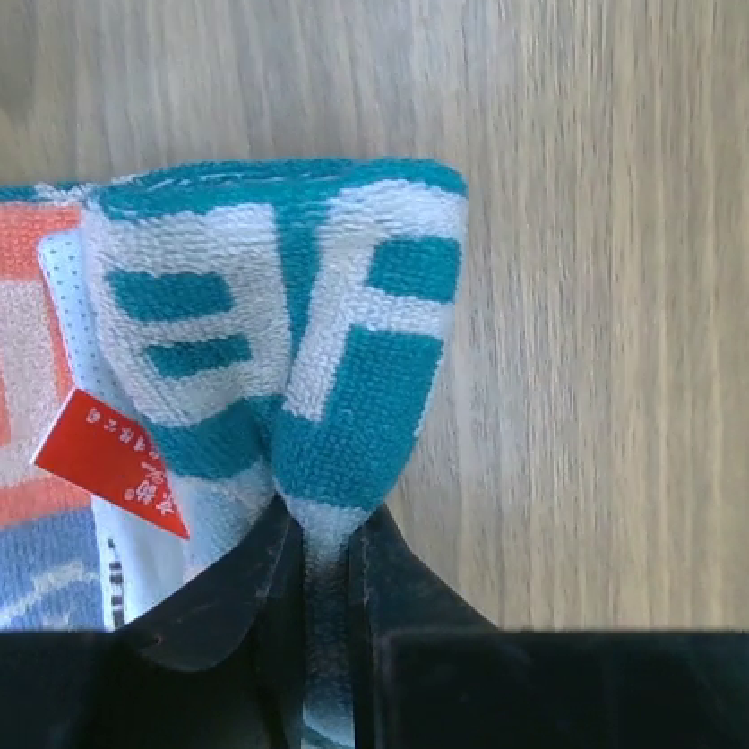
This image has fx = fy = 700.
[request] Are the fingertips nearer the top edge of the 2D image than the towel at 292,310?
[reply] No.
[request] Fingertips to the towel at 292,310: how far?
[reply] Around 49 mm.
